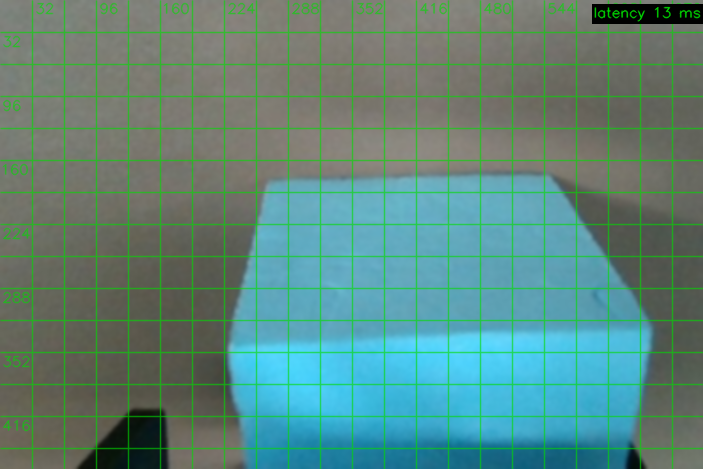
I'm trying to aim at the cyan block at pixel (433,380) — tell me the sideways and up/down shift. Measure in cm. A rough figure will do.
right: 1 cm, up: 4 cm
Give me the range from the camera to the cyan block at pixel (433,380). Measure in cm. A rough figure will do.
approximately 10 cm
